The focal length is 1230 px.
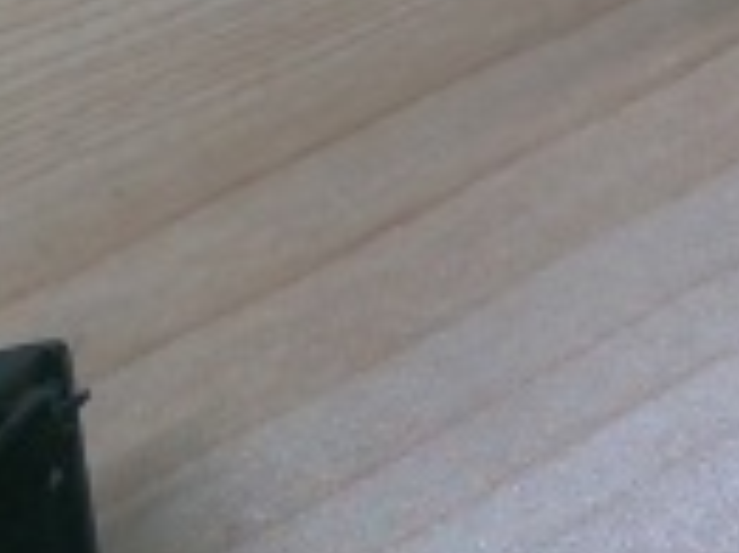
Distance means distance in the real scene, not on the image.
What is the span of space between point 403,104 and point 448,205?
0.01 meters

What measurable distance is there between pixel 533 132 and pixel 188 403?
0.134 feet

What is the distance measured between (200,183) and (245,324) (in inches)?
0.63

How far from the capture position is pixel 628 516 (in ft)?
0.32

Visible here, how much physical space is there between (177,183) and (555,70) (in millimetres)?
38

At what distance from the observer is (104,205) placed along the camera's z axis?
0.12 meters

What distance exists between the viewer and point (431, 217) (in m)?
0.12

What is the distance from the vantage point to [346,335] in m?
0.11

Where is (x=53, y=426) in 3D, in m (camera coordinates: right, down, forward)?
(-0.020, 0.010, 0.082)

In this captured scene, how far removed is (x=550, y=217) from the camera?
11.3 centimetres

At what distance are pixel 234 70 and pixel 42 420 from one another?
0.180 feet

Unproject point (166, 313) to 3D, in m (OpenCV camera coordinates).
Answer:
(-0.018, 0.003, 0.114)

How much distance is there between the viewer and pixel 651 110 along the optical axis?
0.12m

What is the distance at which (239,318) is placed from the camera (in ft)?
0.37

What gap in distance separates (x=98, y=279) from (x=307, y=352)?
0.02 meters

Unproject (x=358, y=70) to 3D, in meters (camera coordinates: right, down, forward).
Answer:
(-0.001, -0.020, 0.124)

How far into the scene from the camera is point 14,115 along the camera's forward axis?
0.417 ft

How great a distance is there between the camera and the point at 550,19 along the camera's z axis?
0.12 meters
